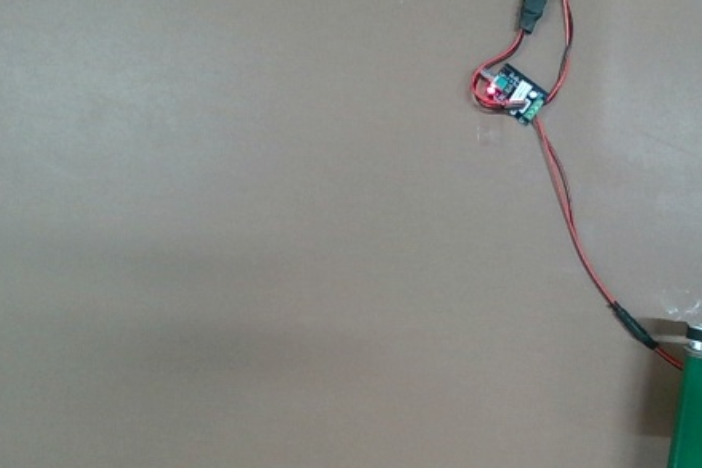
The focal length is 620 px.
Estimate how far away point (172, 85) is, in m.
0.566
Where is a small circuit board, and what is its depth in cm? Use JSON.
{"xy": [513, 88], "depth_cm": 55.7}
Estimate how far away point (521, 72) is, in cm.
56.5
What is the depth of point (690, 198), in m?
0.580
